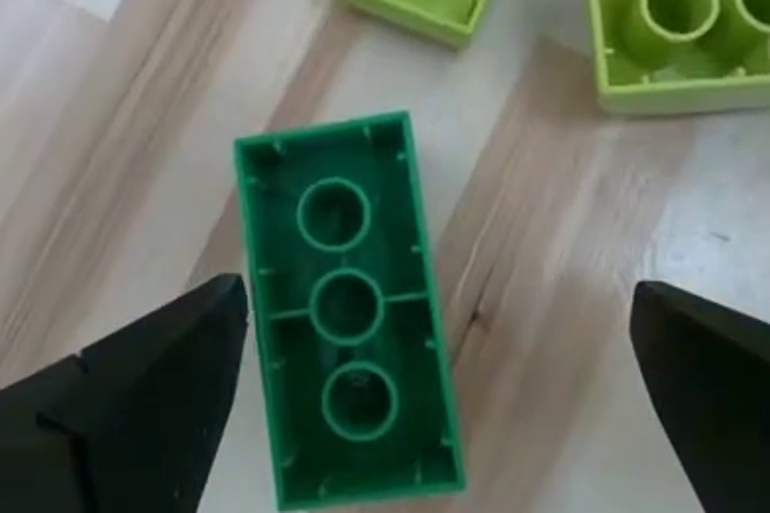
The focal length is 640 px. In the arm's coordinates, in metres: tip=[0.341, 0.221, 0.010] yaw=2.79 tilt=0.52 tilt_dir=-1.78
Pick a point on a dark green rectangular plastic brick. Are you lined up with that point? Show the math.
Dark green rectangular plastic brick: at (344, 289)
Going straight down, the gripper lands at: (444, 303)
Offset right in the picture ≈ -0.017 m
Offset up in the picture ≈ 0.002 m
Picture right, in the arm's axes = (cos(yaw), sin(yaw)) = (cos(2.79), sin(2.79)) = (-0.939, 0.344)
Picture up, in the arm's axes = (-sin(yaw), cos(yaw)) = (-0.344, -0.939)
Move = offset right · picture right + offset up · picture up = -0.017 · (-0.939, 0.344) + 0.002 · (-0.344, -0.939) = (0.015, -0.008) m
Target = tip + move = (0.341, 0.221) + (0.015, -0.008) = (0.356, 0.213) m
Distance to move = √(0.015² + (-0.008)²) = 0.017 m
Lined up (within 0.02 m)? 0.017 < 0.02, so yes
